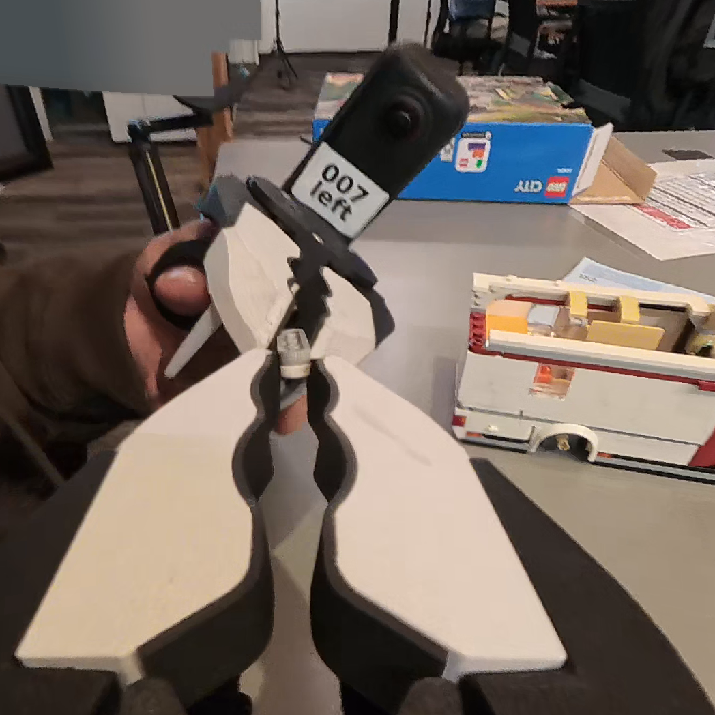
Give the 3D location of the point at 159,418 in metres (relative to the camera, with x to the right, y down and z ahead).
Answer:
(-0.038, 0.012, 0.100)

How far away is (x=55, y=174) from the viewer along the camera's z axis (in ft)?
10.077

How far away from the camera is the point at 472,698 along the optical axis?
0.197 feet

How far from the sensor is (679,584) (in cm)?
24.0

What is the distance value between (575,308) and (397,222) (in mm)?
285

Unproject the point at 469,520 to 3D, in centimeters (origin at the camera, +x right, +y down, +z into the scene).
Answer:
(1.6, 2.5, 8.3)

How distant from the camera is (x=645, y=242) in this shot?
52.8 cm

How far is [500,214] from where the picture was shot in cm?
57.4

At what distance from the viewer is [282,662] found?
19.6 centimetres

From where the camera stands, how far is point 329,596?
0.071 meters

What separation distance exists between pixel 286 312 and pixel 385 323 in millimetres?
79

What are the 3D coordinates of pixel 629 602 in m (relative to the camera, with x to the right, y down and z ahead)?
(0.034, 0.032, 0.072)

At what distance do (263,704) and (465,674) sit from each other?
6.19 inches

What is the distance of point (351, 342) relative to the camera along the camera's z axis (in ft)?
0.587

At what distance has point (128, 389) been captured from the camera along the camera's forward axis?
282mm
